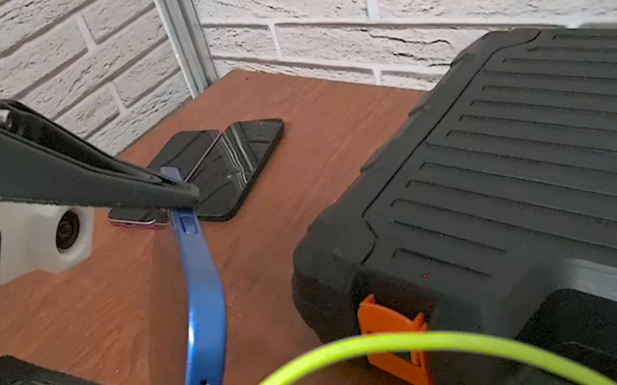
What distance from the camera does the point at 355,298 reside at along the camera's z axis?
0.289 m

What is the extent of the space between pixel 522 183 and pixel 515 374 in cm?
9.6

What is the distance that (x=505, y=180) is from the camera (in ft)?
1.010

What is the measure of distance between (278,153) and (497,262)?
1.027ft

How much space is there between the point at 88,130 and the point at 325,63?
1.032ft

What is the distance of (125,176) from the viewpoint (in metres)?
0.151

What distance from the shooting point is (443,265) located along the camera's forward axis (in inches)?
10.72

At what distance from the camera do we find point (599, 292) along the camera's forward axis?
0.248 m

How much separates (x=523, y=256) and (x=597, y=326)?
1.50 inches

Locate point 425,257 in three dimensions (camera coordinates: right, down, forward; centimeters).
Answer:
(5.5, 3.0, 27.9)

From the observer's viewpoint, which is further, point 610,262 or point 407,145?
point 407,145

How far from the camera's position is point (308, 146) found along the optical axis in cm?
54.3

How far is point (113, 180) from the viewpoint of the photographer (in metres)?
0.145

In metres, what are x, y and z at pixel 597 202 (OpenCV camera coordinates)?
(0.132, 0.005, 0.280)

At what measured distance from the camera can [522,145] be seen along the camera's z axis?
32.6 cm

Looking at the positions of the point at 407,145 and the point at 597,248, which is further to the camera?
the point at 407,145

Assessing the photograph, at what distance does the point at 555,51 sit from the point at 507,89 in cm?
5.1

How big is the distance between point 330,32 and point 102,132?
0.321 metres

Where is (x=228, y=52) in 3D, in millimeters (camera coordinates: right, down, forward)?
(-118, -184, 751)

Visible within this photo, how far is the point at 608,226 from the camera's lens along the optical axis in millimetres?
268
